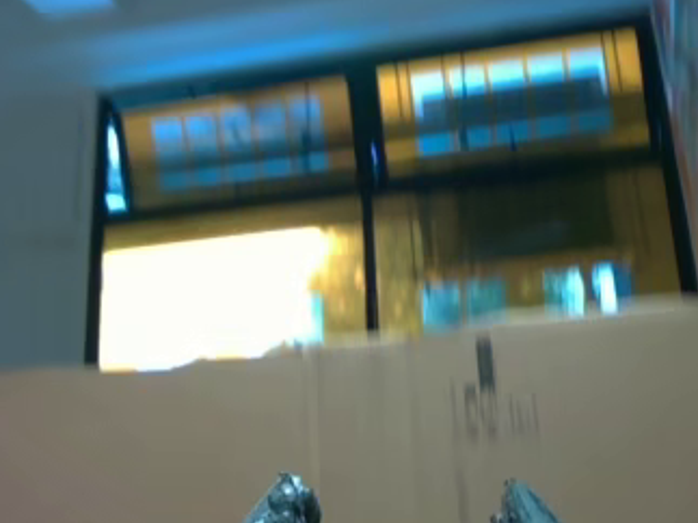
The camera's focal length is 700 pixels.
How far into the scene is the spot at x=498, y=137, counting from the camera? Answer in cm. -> approx. 309.1 cm
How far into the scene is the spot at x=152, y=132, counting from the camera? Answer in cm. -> approx. 358.6 cm
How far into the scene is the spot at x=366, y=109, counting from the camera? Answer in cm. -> approx. 329.6 cm
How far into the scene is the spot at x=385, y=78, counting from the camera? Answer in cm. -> approx. 329.1 cm
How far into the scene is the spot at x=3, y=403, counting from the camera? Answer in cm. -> approx. 111.8 cm
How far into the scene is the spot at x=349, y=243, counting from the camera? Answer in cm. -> approx. 323.1 cm
